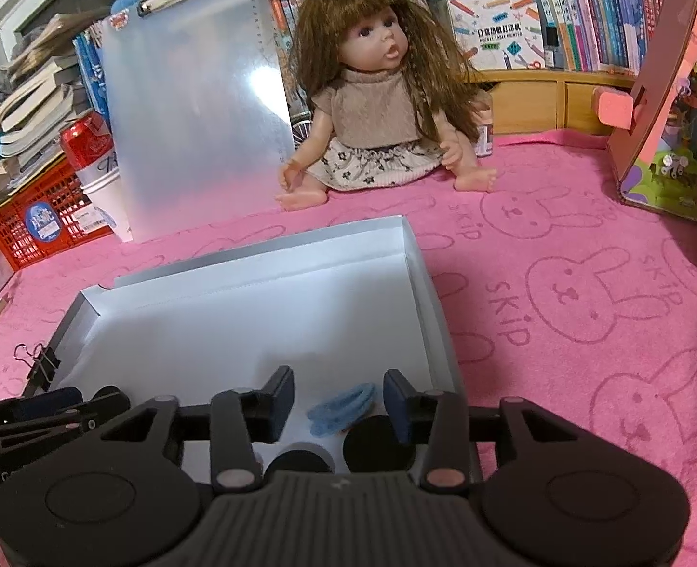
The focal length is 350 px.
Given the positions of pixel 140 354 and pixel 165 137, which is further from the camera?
pixel 165 137

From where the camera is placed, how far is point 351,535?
4.3 centimetres

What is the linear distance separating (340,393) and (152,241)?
0.330 meters

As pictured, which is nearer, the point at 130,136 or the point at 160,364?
the point at 160,364

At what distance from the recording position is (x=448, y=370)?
14.8cm

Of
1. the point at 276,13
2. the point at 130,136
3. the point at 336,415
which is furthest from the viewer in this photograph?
the point at 130,136

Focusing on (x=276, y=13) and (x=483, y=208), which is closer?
(x=483, y=208)

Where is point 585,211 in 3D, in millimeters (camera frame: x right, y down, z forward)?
(209, -64, 262)

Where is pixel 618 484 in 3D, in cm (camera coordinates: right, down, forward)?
(5.0, 3.6, 4.4)

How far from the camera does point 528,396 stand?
0.529ft

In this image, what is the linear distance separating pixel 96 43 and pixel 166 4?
11.2cm

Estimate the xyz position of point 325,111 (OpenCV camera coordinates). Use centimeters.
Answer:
(-2.4, -17.7, 34.2)

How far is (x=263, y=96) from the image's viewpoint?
13.79 inches

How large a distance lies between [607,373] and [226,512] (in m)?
0.195

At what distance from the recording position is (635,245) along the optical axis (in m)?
0.217

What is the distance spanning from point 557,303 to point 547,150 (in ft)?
0.835

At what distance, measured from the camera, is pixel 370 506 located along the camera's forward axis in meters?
0.049

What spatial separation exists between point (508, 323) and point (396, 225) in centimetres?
9.9

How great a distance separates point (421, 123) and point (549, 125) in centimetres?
19.9

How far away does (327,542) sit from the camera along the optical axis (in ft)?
0.135

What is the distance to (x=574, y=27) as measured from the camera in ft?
0.981

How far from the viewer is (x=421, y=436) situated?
0.095m

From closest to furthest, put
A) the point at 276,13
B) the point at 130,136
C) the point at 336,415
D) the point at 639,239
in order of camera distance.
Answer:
the point at 336,415
the point at 639,239
the point at 276,13
the point at 130,136
